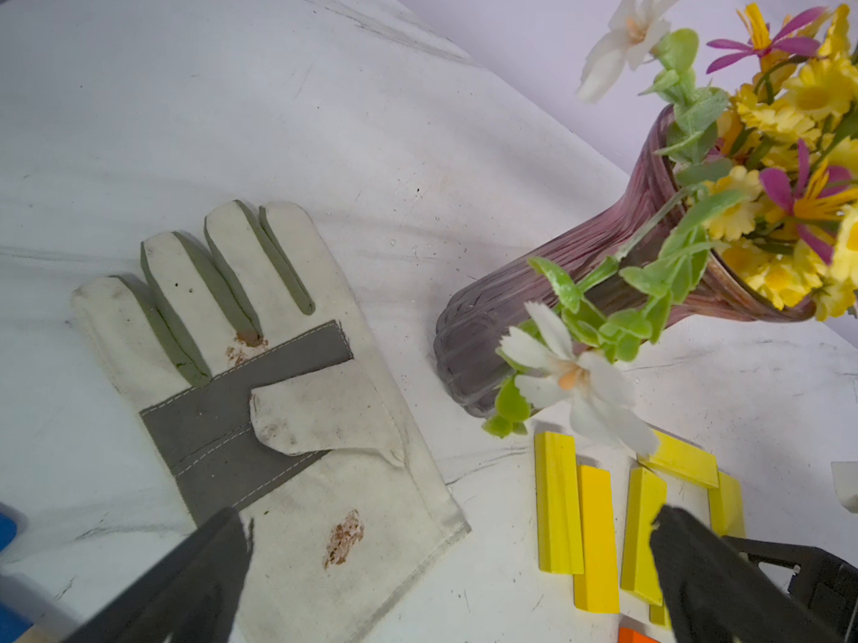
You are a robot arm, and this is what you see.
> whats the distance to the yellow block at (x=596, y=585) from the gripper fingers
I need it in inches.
Roughly 10.9 in.
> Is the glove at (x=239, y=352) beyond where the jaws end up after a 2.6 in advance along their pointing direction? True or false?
true
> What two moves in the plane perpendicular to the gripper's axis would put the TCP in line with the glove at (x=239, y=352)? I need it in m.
Go 0.136 m left and 0.058 m down.
